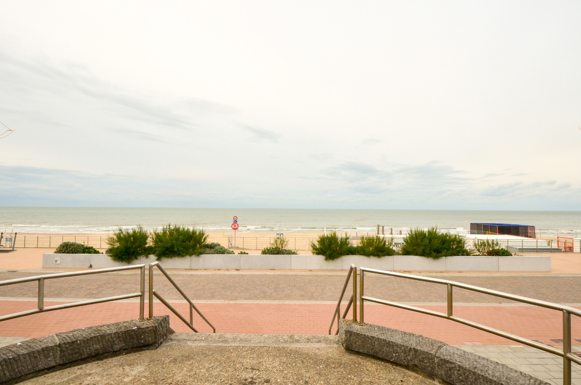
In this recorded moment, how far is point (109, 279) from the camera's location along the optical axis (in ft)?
35.1

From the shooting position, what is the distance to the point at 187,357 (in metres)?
3.83

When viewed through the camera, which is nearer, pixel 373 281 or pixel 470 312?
pixel 470 312

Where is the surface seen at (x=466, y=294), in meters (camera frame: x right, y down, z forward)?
(2.07, 1.20, 3.61)

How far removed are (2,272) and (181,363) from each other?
14.5 m

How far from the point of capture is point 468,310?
382cm

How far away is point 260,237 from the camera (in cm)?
3534

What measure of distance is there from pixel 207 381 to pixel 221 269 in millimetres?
10939

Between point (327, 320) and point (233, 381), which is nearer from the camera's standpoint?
point (233, 381)

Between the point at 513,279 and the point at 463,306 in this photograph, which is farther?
the point at 513,279

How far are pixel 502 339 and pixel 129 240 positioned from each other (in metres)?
14.0

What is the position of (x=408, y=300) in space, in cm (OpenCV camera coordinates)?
(340, 312, 879)

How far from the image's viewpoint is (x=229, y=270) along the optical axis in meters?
13.8

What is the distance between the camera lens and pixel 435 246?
13.9 metres

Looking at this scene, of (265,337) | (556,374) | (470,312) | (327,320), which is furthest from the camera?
(327,320)

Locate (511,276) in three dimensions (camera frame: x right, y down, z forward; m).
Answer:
(9.02, 3.45, 12.49)

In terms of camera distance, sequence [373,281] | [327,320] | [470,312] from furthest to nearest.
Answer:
[373,281] > [327,320] > [470,312]

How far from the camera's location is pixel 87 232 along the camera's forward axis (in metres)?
50.0

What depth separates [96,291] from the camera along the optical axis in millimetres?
8406

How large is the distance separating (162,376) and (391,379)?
8.35 ft

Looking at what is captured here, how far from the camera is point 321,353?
393 centimetres

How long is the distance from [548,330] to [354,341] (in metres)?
2.33

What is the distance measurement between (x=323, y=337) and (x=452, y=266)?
1163cm
